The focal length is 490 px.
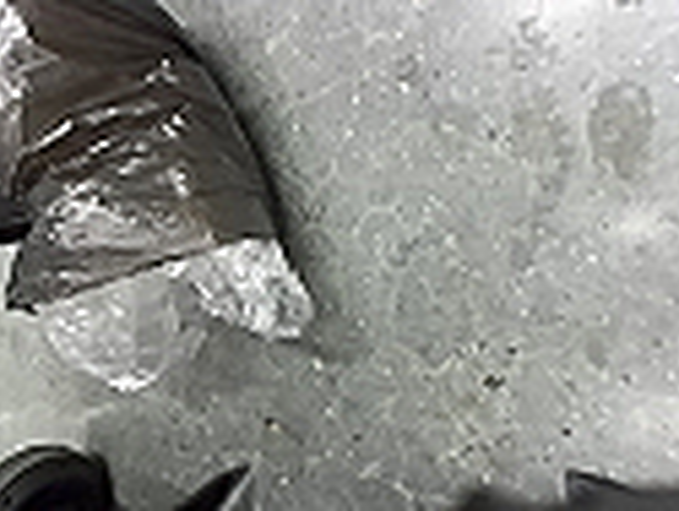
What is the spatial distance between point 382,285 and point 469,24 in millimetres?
169

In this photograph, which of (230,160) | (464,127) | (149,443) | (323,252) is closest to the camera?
(464,127)

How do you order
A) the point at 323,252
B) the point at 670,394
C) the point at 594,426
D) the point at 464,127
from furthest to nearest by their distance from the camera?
the point at 323,252 → the point at 464,127 → the point at 594,426 → the point at 670,394

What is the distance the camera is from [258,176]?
35.5 cm

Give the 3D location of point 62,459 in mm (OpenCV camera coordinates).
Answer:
(-304, 225, 540)

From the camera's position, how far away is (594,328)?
0.255m

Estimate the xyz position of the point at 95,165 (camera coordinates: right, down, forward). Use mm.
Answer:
(-156, -57, 314)

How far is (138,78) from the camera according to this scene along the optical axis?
315 mm

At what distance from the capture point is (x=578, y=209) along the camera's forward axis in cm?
25.6

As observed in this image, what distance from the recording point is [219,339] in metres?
0.443

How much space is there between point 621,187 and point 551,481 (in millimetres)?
164

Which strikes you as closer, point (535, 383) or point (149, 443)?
point (535, 383)

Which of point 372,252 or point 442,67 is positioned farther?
point 372,252

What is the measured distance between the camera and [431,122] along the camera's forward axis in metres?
0.305

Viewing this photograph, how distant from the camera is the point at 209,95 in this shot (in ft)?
1.124

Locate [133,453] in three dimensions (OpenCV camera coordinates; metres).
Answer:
(-0.230, 0.222, 0.548)

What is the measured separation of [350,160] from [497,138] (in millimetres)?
104

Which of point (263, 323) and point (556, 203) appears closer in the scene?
point (556, 203)

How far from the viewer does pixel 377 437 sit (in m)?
0.344

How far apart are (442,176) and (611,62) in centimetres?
10.4

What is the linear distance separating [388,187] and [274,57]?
0.488ft

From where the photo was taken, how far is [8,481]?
0.504m

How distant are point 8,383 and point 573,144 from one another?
0.879 m
